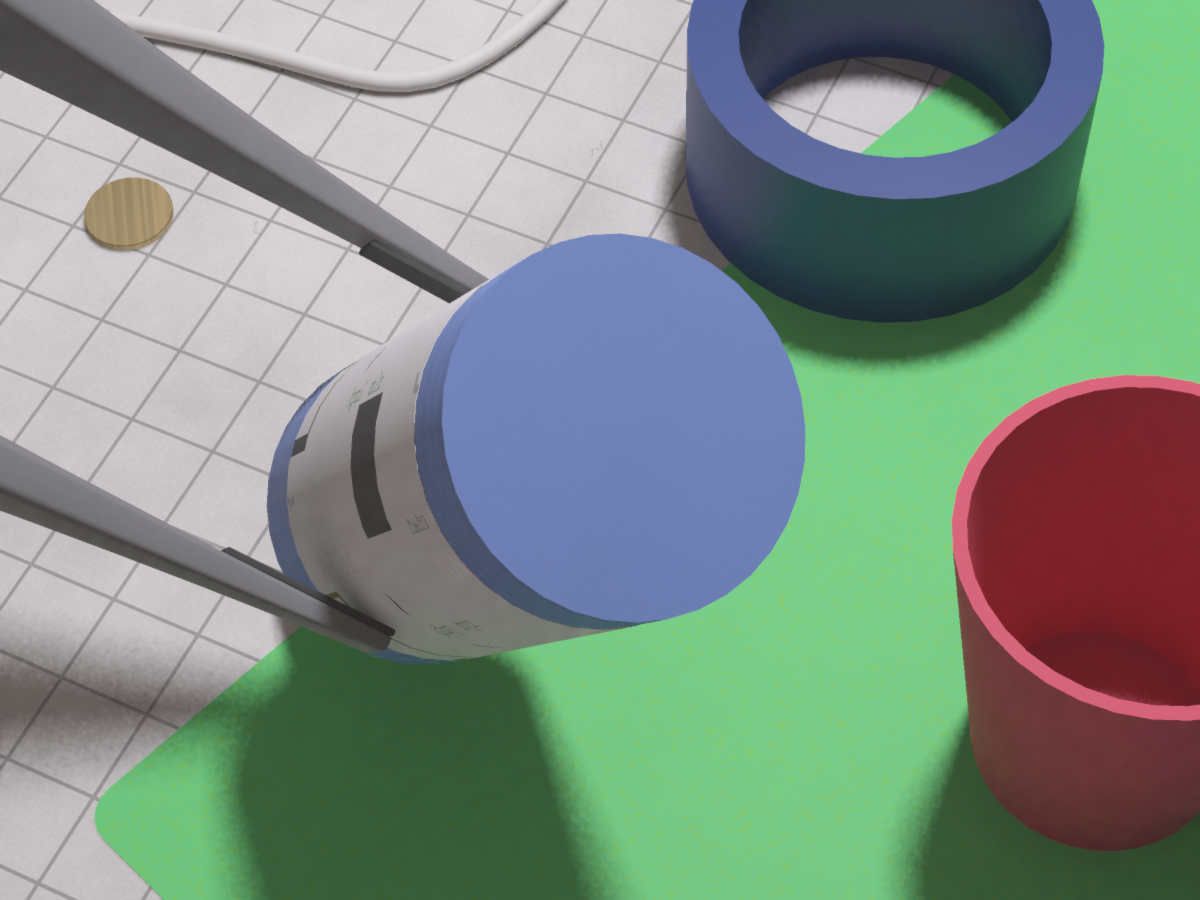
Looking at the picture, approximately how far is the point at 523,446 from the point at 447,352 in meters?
0.02

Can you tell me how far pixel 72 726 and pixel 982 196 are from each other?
0.24m

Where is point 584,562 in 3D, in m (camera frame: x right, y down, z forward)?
(-0.003, 0.019, 0.419)

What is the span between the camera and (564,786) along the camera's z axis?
56.1 cm

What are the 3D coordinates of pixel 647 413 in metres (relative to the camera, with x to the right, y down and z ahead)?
(0.008, -0.006, 0.427)

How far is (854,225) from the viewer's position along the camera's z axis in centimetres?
60.0

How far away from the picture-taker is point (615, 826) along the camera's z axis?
555mm

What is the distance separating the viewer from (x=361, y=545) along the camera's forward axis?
466 millimetres

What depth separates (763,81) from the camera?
665 mm

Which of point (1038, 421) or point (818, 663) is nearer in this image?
point (1038, 421)

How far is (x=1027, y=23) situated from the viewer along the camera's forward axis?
0.64m

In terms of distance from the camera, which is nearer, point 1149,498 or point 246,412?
point 1149,498

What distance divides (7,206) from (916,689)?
26.7cm

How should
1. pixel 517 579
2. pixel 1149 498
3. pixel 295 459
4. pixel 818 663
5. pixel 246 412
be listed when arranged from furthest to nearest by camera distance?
pixel 246 412 → pixel 818 663 → pixel 1149 498 → pixel 295 459 → pixel 517 579

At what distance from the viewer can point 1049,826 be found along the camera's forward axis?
1.786 feet

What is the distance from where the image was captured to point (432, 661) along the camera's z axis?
517 millimetres

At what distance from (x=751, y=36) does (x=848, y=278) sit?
7.1 cm
